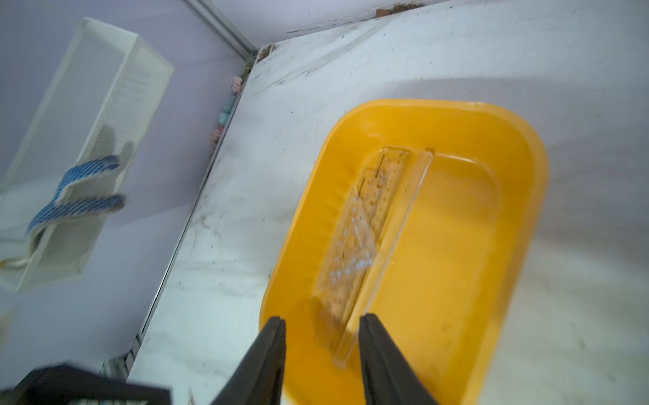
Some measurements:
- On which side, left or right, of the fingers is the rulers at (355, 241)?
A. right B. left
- A. right
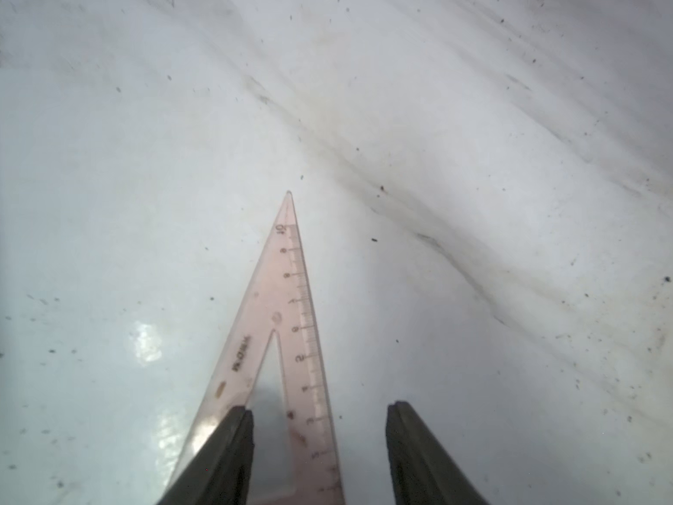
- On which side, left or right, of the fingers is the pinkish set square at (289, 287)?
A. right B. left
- B. left
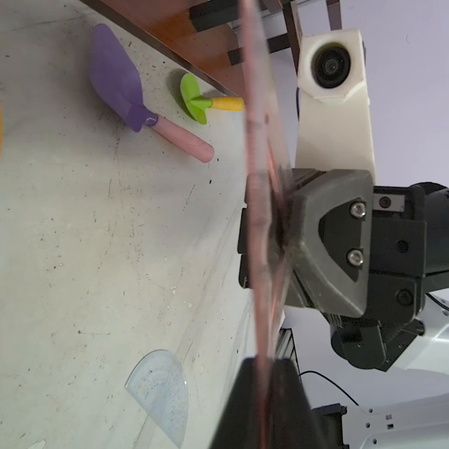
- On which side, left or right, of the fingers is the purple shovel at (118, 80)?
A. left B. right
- A. left
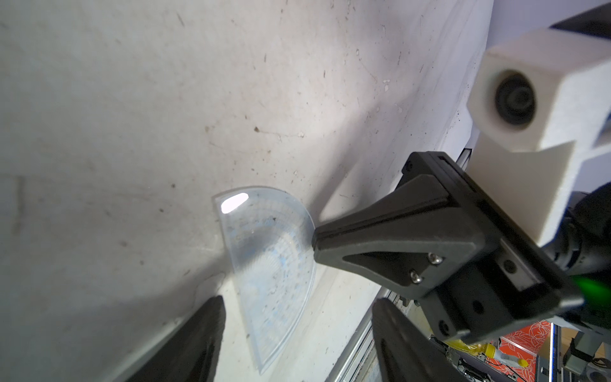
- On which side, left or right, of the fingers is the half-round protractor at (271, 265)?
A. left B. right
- A. left
